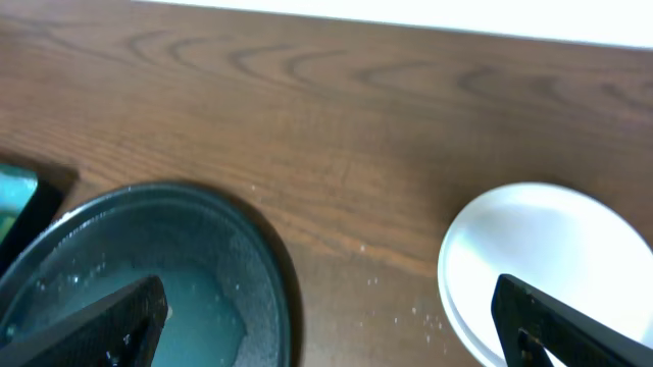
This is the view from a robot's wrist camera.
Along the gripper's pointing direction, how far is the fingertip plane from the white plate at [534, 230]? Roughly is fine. 21 cm
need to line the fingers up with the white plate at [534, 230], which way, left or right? right
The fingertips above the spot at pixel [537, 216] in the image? no
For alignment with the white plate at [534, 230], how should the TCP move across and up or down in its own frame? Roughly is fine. 21 cm right; 11 cm down
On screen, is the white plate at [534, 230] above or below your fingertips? above
